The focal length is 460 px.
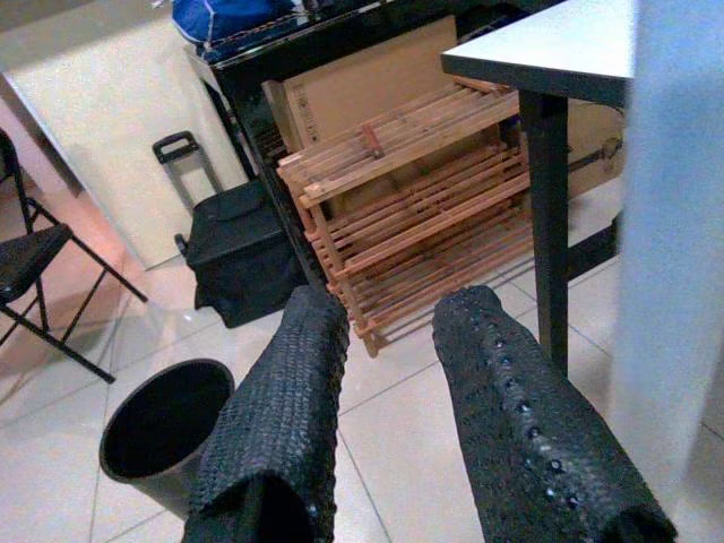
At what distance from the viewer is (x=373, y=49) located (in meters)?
1.03

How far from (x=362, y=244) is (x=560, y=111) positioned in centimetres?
69.1

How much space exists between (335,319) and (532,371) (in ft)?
0.11

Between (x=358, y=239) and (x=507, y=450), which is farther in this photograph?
(x=358, y=239)

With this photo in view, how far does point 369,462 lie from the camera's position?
0.88m

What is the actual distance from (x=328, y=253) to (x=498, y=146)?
1.735 feet

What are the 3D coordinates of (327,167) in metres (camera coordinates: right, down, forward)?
(-0.070, -0.202, 0.935)

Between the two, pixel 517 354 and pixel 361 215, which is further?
pixel 361 215

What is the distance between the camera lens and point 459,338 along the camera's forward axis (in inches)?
3.41

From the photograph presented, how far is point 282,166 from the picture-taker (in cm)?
98.7

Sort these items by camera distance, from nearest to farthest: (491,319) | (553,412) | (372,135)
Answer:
(553,412) → (491,319) → (372,135)

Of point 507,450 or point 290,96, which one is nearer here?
point 507,450

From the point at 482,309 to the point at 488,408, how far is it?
0.072ft

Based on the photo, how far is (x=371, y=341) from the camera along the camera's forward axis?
3.394ft

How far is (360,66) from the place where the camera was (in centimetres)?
103.2

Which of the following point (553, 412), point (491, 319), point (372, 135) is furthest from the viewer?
point (372, 135)

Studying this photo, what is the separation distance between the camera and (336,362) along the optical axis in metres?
0.07

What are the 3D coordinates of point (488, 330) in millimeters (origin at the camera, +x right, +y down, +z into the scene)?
(22, 11, 78)

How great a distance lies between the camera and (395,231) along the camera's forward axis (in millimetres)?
1038

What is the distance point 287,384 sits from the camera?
0.214ft

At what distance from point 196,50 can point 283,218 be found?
502 mm

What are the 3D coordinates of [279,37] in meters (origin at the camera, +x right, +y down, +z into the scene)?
(-0.169, -0.473, 0.935)

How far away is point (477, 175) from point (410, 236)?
0.791ft
